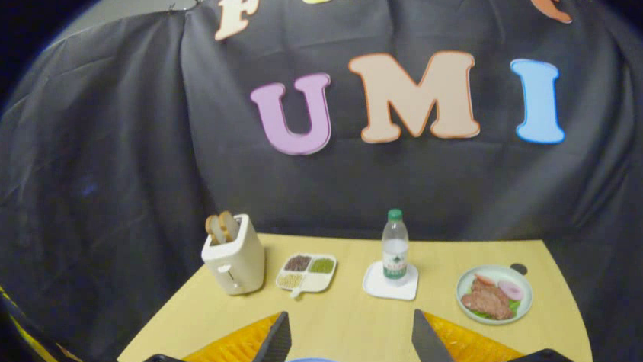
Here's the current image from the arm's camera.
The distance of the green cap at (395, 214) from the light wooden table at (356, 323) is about 29.3 cm.
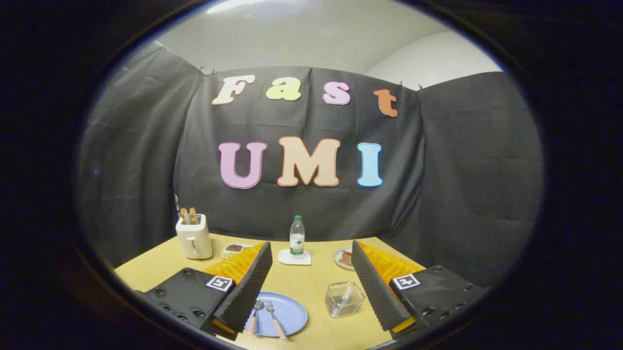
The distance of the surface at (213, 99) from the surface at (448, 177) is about 161.3 cm.
